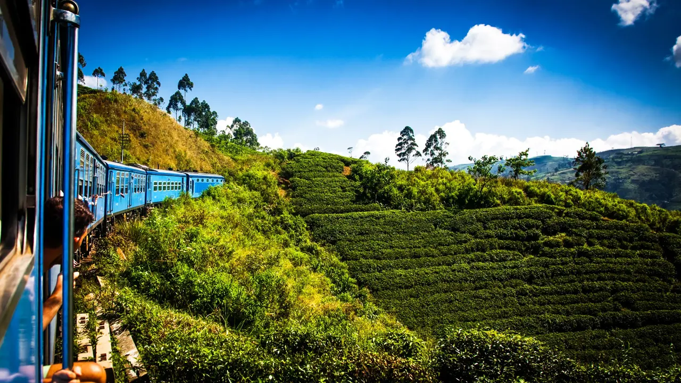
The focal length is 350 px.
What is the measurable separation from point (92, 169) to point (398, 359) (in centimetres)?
851

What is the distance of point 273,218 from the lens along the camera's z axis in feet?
67.7

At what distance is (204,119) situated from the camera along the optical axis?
5447 centimetres

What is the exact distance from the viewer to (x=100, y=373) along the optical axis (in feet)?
5.18

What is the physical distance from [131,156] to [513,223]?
2746 cm

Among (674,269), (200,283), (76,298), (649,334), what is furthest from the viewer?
(674,269)

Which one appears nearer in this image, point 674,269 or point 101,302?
point 101,302

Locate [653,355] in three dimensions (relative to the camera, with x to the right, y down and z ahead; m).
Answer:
(13.79, 7.24, 15.45)

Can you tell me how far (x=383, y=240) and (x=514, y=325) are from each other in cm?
769

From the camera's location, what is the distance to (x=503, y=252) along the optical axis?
1989 centimetres

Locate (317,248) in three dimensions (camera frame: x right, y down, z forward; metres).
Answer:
(-1.24, 3.06, 18.73)

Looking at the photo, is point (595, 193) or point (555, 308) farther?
point (595, 193)

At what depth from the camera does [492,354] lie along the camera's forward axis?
26.4ft

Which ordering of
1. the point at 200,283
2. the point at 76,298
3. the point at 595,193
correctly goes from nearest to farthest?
the point at 76,298 → the point at 200,283 → the point at 595,193

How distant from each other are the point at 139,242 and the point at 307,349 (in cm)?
604

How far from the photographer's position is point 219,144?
40.2 metres

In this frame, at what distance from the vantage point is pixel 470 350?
8.14 metres

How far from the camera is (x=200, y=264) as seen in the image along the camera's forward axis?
10258mm

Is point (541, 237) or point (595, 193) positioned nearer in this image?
point (541, 237)

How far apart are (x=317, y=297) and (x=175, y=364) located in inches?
307

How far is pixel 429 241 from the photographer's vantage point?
20.5 m

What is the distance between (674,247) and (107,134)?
39.9 meters

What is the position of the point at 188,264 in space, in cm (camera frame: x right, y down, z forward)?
(-428, 206, 988)
